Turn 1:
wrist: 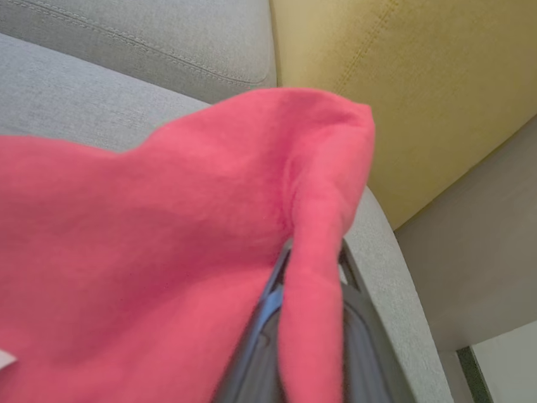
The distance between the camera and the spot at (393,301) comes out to 232 mm.
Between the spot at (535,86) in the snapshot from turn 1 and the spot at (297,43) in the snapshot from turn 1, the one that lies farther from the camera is the spot at (297,43) in the snapshot from turn 1.
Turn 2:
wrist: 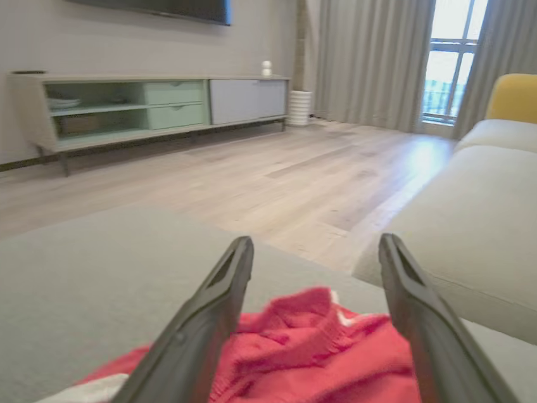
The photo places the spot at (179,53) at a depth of 2506 mm.
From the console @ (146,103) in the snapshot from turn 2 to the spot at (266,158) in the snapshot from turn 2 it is 806 mm.
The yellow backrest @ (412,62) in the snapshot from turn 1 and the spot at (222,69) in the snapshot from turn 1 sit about 231 mm from each other.
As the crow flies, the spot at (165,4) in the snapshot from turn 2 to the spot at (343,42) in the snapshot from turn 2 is 2083 mm.
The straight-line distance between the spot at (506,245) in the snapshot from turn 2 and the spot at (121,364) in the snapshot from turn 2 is 549 mm.
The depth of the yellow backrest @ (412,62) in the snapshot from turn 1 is 343 mm.
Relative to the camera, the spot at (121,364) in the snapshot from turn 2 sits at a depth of 217 mm.
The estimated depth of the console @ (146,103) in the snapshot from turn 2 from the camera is 2055 mm.
